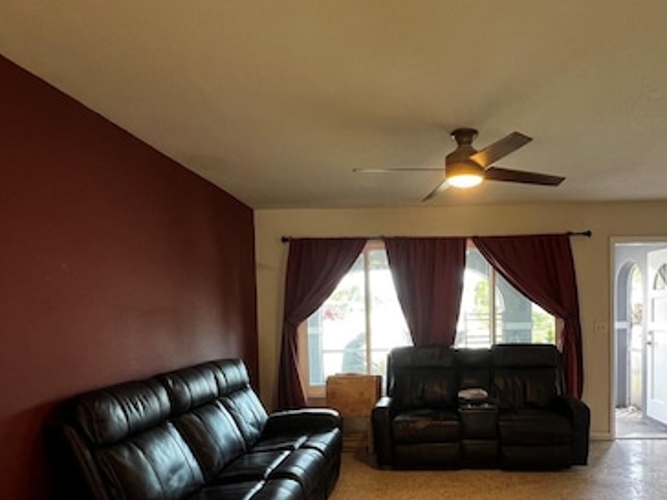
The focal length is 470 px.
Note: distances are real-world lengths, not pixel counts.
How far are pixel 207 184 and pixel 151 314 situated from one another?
4.61ft

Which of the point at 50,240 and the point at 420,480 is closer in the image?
the point at 50,240

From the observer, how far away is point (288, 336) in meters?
4.97

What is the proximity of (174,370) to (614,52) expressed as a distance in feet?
9.82

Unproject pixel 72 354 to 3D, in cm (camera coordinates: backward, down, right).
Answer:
(-242, 53, -123)

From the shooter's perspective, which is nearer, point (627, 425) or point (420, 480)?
point (420, 480)

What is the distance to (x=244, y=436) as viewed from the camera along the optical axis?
328 centimetres

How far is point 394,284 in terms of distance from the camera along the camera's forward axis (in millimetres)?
4872

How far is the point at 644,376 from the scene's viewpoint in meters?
5.26

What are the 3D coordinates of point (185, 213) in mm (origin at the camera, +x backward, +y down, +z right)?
(-3755, -227, -1048)

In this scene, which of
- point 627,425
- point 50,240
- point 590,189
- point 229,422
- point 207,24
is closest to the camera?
point 207,24

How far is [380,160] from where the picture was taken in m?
3.44

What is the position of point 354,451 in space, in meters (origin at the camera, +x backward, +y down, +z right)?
(-4.38, 1.98, 0.21)

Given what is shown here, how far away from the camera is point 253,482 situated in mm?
2534

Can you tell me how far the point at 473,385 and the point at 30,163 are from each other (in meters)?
3.68

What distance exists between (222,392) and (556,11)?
3028mm

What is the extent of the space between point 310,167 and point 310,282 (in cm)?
166

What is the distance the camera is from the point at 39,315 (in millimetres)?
2266

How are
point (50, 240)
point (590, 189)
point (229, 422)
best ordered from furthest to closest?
point (590, 189), point (229, 422), point (50, 240)

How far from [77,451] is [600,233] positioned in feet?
15.4

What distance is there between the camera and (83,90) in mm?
2564

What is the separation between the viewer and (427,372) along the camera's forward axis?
443cm

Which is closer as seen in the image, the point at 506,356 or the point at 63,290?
the point at 63,290
